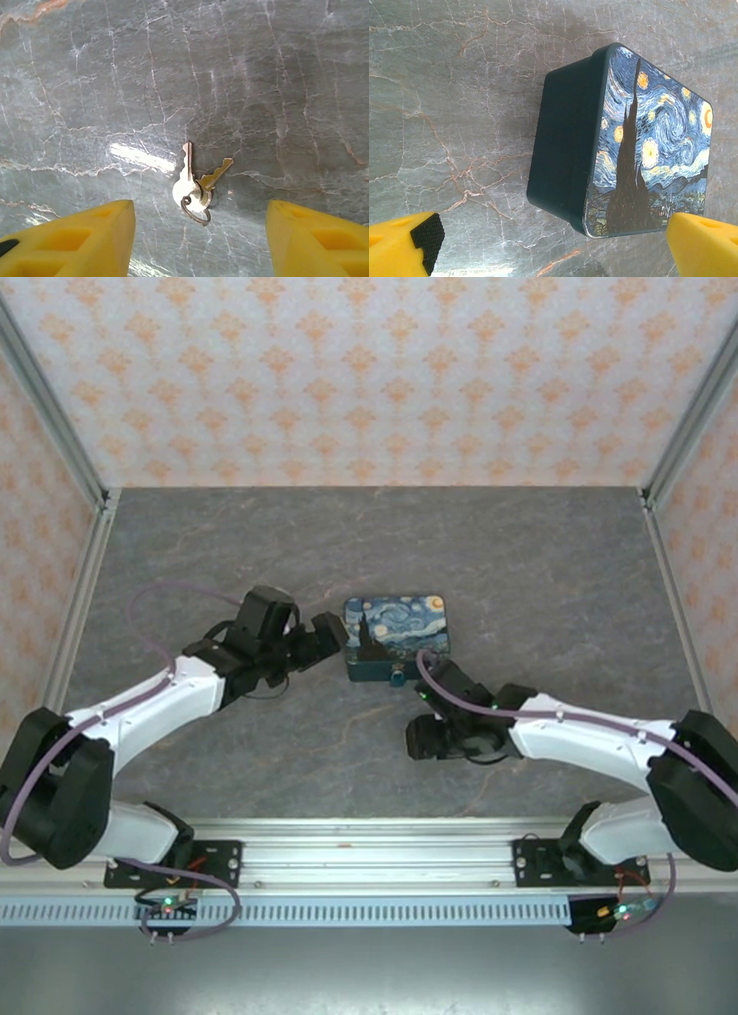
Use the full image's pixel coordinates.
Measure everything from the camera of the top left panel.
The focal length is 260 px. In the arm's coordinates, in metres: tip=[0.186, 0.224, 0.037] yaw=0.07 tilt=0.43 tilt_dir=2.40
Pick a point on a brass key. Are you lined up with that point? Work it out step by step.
Brass key: at (218, 172)
Spot straight below the gripper: (216, 186)
Error right in the image ~ 0.000 m
Error up in the image ~ 0.006 m
Image right, in the arm's axes = (cos(yaw), sin(yaw)) = (cos(0.07), sin(0.07)) = (0.998, 0.070)
Image up, in the arm's axes = (-sin(yaw), cos(yaw)) = (-0.070, 0.998)
Move = error right * image right + error up * image up = 0.000 * (0.998, 0.070) + 0.006 * (-0.070, 0.998) = (0.000, 0.006) m
Target = tip + move = (0.186, 0.224) + (0.000, 0.006) = (0.186, 0.230) m
Length of the move = sqrt(0.000**2 + 0.006**2) = 0.006 m
Lined up (within 0.02 m)? 0.006 < 0.02, so yes
